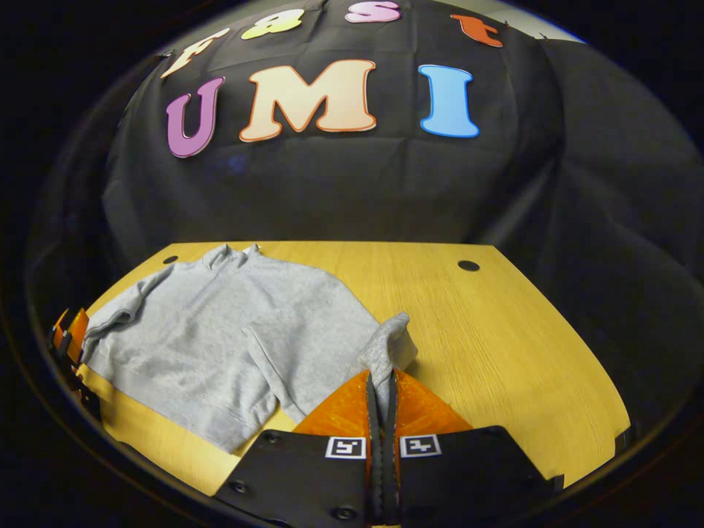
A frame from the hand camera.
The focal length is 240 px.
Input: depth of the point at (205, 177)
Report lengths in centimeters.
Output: 61.0 cm.
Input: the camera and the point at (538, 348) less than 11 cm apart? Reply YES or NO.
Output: NO.
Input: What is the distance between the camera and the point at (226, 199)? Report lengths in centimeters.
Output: 65.1 cm.
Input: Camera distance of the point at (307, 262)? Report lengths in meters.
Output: 0.578 m.
